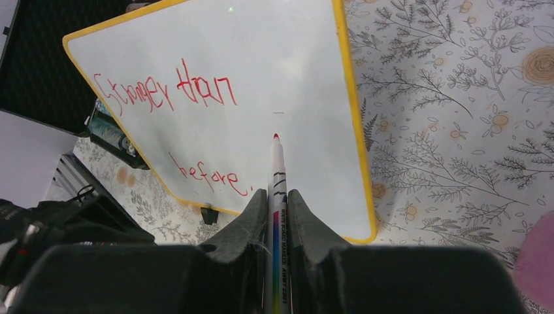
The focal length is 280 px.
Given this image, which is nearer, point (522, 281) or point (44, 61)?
point (522, 281)

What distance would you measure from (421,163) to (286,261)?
0.908ft

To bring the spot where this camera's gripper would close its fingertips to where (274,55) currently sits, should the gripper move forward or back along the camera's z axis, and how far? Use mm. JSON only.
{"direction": "forward", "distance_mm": 63}

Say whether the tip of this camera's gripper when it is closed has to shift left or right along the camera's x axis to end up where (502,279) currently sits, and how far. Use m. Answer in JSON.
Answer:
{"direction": "right", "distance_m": 0.025}

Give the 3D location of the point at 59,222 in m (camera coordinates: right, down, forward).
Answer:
(-0.187, 0.053, 0.237)

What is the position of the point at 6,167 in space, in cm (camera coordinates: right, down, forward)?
(-70.6, 1.9, 72.1)

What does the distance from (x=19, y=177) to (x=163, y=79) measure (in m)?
0.753

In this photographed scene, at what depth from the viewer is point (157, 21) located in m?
0.244

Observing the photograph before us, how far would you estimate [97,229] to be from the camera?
266mm

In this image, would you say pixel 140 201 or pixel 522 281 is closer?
pixel 522 281

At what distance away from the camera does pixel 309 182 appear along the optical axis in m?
0.293

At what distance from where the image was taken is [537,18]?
290 mm

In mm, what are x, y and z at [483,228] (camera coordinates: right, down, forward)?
(209, 70, 287)

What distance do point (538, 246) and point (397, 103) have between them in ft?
0.652

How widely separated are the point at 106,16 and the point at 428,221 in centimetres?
74.0

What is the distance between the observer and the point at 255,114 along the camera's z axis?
26.3 centimetres

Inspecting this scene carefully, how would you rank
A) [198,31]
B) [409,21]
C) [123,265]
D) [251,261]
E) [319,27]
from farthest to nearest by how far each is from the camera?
1. [409,21]
2. [198,31]
3. [319,27]
4. [251,261]
5. [123,265]

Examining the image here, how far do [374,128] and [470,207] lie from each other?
136mm

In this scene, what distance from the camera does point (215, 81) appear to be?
25.8 cm

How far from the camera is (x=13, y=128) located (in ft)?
2.301

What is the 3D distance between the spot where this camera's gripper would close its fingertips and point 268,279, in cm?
5.6

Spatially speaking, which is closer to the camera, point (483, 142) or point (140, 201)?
point (483, 142)

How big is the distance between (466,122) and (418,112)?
5.1 cm

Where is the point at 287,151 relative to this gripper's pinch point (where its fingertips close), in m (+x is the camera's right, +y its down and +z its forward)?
(0.008, -0.027, 0.128)

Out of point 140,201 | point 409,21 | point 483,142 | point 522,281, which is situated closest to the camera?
point 522,281

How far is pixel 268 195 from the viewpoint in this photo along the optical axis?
14.0 cm

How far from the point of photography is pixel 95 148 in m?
0.709
